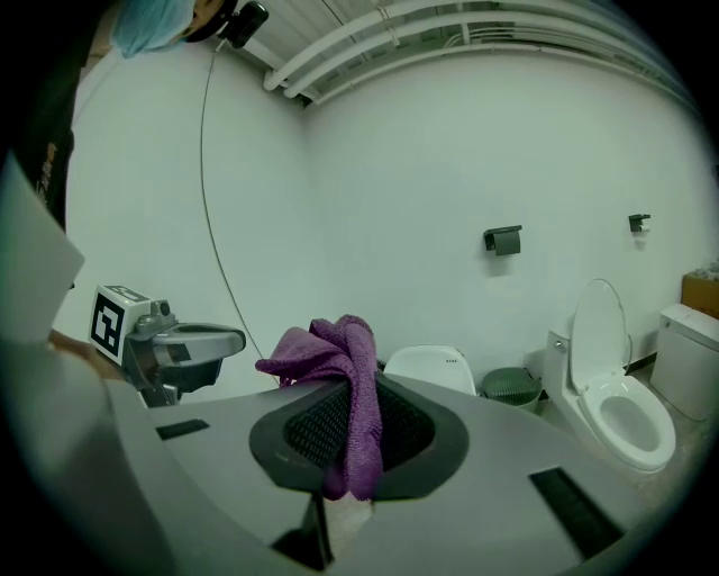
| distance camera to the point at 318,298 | 1.110 metres. |
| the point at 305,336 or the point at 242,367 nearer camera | The point at 305,336. |
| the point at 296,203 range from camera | 1.033 metres. |
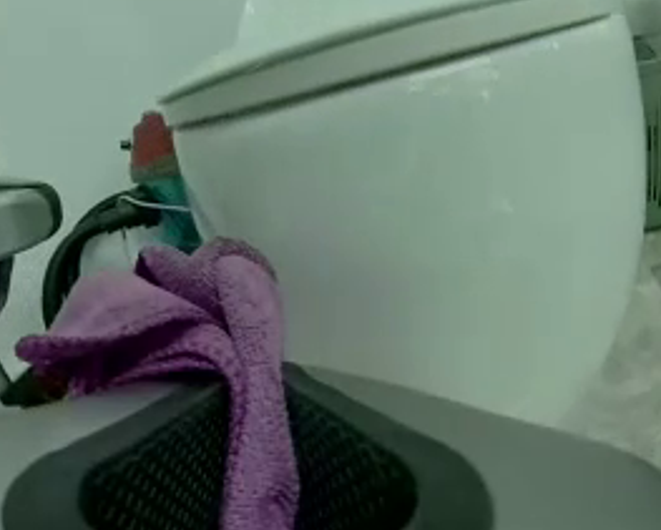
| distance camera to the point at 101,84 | 0.735 metres. |
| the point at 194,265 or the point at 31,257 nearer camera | The point at 194,265. |
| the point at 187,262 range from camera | 0.118 metres. |
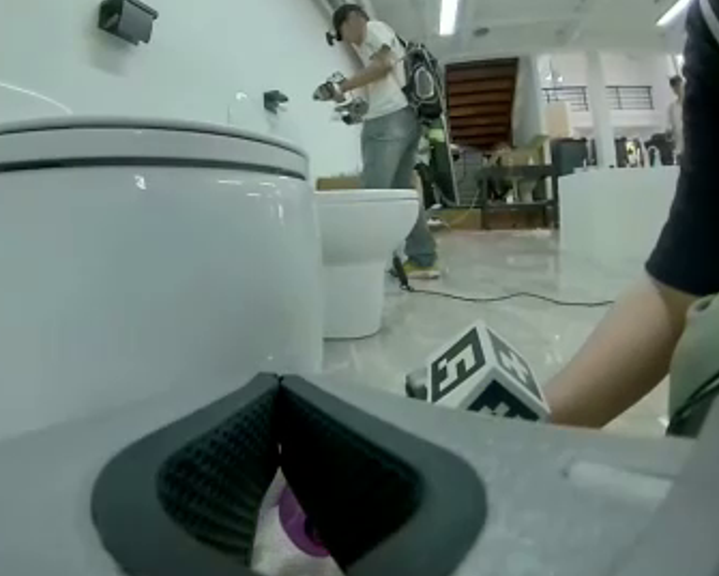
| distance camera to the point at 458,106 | 5.447 metres. |
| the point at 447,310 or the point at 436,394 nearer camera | The point at 436,394. |
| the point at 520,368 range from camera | 0.241 metres. |
